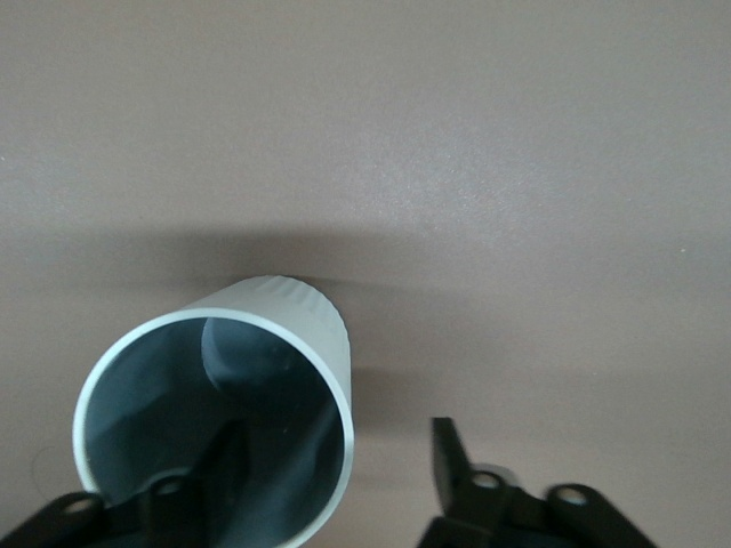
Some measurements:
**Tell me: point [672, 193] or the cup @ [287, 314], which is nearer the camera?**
The cup @ [287, 314]

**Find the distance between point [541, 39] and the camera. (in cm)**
About 20.3 cm

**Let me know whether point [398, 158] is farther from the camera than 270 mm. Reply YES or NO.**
NO

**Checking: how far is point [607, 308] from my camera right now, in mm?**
About 221 mm

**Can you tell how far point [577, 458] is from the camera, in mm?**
About 231 mm

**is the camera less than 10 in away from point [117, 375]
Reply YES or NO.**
YES

